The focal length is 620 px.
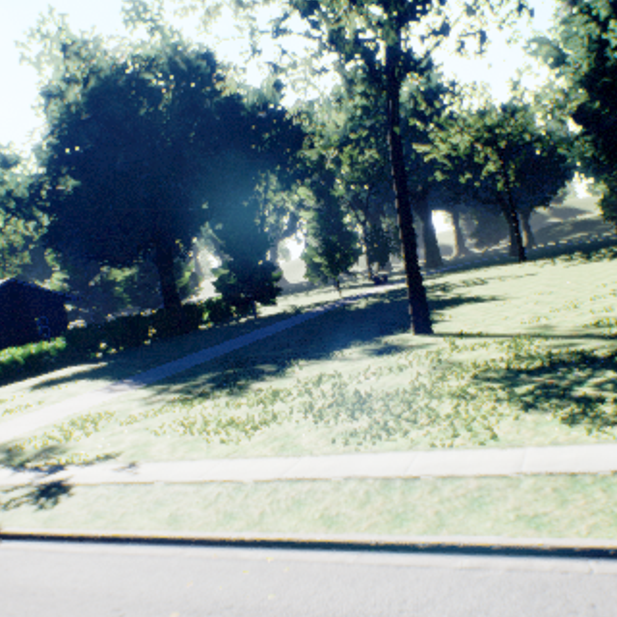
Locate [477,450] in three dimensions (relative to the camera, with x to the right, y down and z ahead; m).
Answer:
(2.82, 2.36, 10.42)

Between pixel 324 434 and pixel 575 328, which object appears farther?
pixel 575 328

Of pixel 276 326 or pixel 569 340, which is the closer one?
pixel 569 340

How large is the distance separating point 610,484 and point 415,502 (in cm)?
254

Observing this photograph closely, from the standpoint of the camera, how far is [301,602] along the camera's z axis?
6880mm

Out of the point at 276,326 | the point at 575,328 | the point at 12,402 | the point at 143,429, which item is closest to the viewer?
the point at 143,429

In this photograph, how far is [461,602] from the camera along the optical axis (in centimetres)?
635

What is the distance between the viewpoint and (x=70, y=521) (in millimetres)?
10484

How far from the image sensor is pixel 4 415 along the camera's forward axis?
2444 centimetres

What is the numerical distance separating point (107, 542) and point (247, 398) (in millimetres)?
9034

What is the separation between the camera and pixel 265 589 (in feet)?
24.0

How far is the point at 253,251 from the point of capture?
5481 centimetres

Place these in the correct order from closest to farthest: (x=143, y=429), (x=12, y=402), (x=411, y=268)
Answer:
1. (x=143, y=429)
2. (x=411, y=268)
3. (x=12, y=402)

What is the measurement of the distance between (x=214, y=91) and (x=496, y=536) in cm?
4502

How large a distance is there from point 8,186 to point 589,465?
146 ft

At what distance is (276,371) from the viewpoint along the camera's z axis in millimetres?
23033

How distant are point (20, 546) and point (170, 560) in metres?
3.22

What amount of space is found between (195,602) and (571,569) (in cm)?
421

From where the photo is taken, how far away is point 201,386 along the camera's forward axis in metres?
22.7

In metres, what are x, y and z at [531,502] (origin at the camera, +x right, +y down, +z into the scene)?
(2.88, 2.50, 8.09)

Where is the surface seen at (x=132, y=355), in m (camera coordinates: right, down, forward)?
(-11.57, 3.06, 40.26)

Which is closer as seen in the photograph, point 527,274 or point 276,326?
point 276,326

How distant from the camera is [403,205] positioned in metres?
25.3
